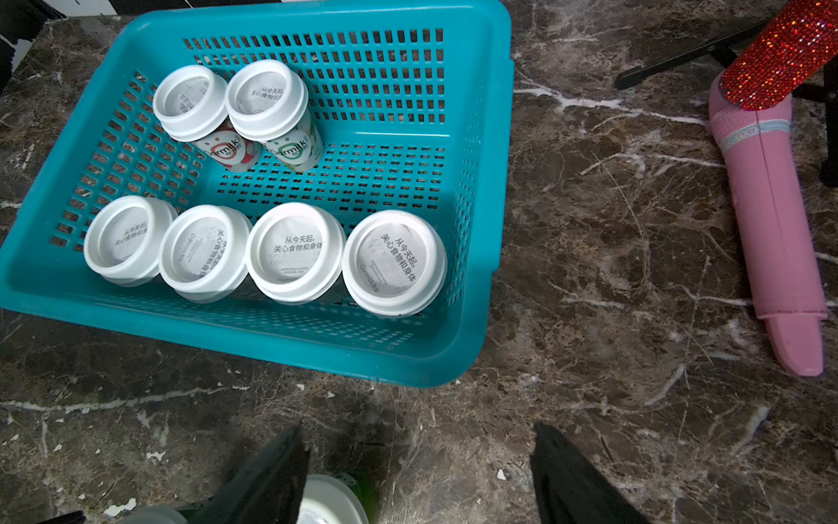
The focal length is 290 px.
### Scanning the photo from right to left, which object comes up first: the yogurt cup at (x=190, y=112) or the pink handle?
the pink handle

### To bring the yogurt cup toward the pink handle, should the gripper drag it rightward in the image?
yes

